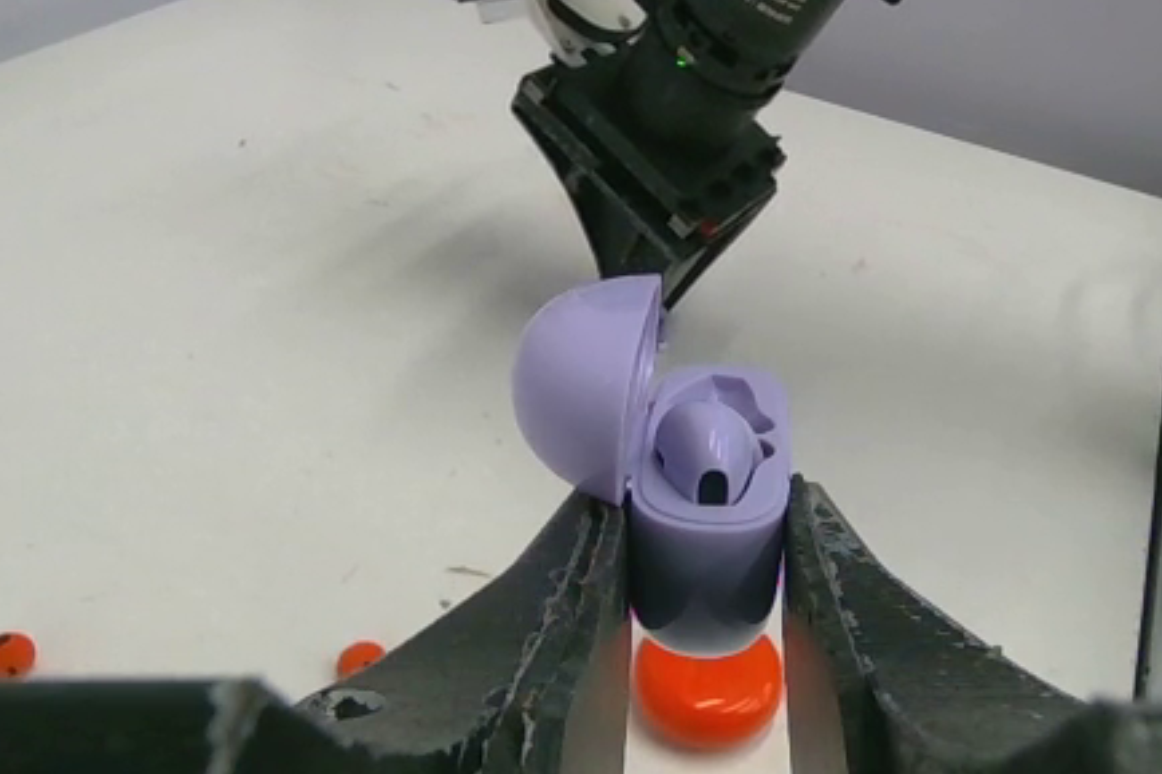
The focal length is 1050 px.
<question>I'd like to know the width of the pale purple earbud at (702,440).</question>
<answer>~0.5 inches</answer>
<question>Is the lid at (585,357)'s width under 1.6 inches? (Y/N)</question>
<answer>Y</answer>
<question>What depth does the camera see the pale purple earbud at (702,440) at?</question>
<answer>~5.2 inches</answer>
<question>How far does the lid at (585,357) extend at its longest?</question>
<answer>~1.0 inches</answer>
<question>Distance from the pale purple earbud at (702,440) to the pale purple charging case at (595,419)?</question>
<answer>~0.5 inches</answer>
